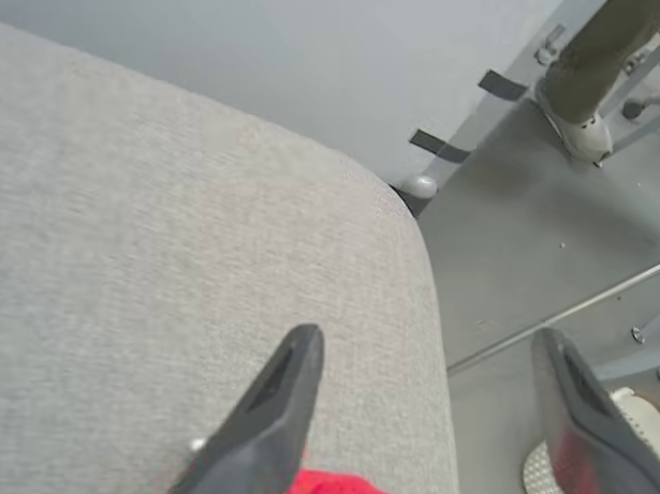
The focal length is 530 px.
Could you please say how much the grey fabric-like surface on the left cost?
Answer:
I'm sorry, but the photo doesn't show what it cost.
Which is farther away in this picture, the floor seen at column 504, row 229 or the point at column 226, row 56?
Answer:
floor seen at column 504, row 229
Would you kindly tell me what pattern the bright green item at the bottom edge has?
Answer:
That item is actually red, with no clear pattern.
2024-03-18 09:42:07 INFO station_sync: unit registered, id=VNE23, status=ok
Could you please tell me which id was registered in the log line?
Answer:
The id is VNE23.
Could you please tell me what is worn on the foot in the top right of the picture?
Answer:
It is a light-coloured shoe.
